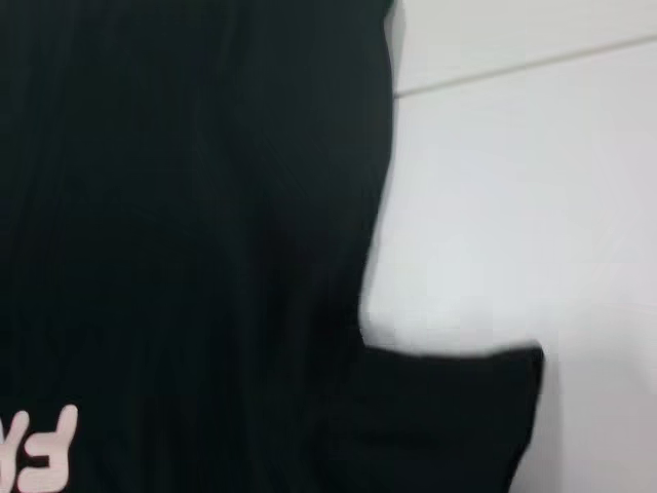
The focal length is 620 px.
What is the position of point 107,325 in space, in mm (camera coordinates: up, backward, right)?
(-46, -370, -134)

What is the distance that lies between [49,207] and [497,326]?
0.321 metres

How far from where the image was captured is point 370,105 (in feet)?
1.195

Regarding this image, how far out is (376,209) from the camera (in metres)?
0.332

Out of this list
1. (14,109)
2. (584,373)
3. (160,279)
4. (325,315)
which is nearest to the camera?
(584,373)

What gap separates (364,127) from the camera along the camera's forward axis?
35.9 centimetres

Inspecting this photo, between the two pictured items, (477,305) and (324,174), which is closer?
(477,305)

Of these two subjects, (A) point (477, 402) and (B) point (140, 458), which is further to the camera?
(B) point (140, 458)

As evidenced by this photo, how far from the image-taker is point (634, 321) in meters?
0.257

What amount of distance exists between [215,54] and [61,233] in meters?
0.162

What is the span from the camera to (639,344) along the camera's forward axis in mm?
252

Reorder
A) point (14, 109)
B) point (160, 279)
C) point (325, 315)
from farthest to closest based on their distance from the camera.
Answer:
point (14, 109), point (160, 279), point (325, 315)

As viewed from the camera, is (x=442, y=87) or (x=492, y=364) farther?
(x=442, y=87)

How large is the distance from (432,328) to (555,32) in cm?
17.6

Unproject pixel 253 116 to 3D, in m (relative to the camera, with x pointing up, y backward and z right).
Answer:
(0.084, -0.399, -0.052)

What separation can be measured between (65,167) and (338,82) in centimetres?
21.3

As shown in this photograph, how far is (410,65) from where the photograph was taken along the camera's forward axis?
1.202 ft

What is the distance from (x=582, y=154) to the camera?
0.983ft

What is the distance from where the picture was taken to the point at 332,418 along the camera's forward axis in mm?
291

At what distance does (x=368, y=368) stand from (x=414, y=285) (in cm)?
4.6

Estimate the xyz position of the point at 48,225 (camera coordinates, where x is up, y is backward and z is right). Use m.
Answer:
(0.016, -0.431, -0.196)

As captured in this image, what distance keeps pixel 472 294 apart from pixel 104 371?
21.1 cm

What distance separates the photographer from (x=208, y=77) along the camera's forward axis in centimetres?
43.3
